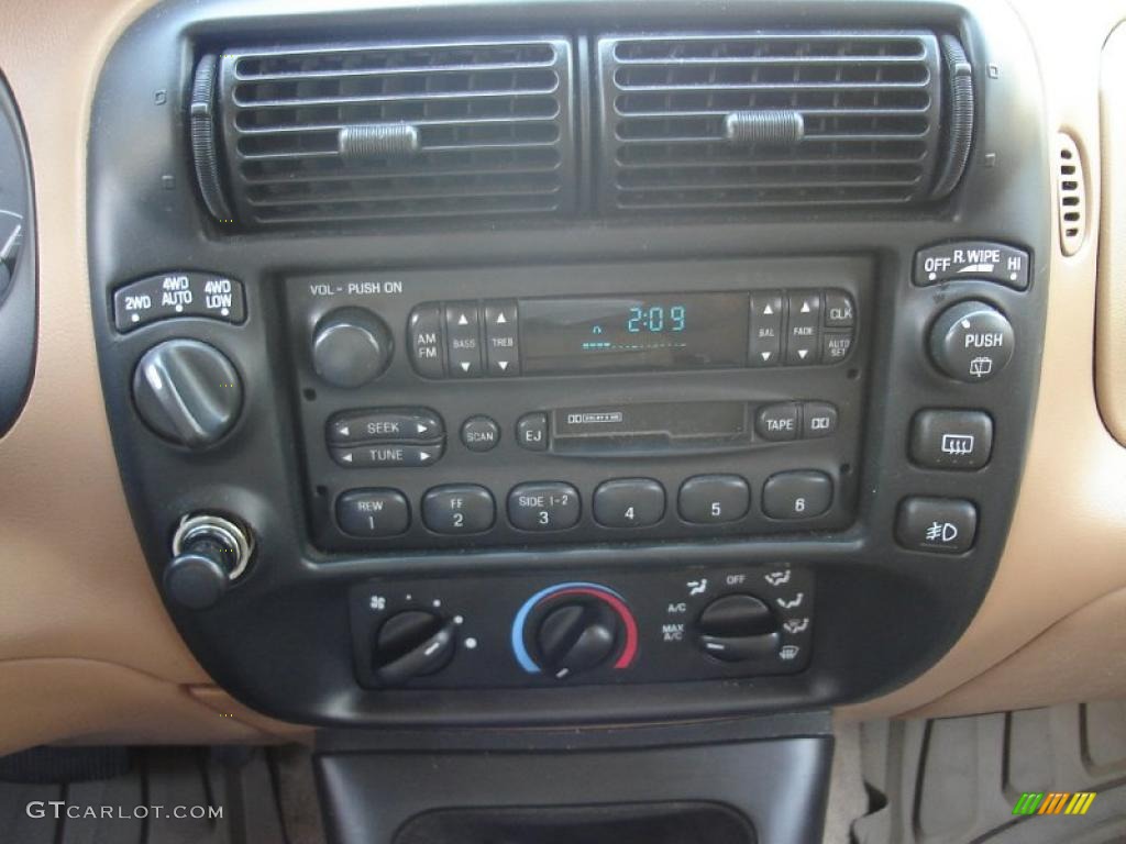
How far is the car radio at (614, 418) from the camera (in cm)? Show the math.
Opposite edges: (299, 415), (866, 396)
Actual span ≈ 19.2 cm
Apparent span = √((866 - 299)² + (415 - 396)²) = 567 px
Focal length ≈ 930 px
Depth = focal length · actual span / apparent span = 930 · 19.2 / 567 = 31.5 cm
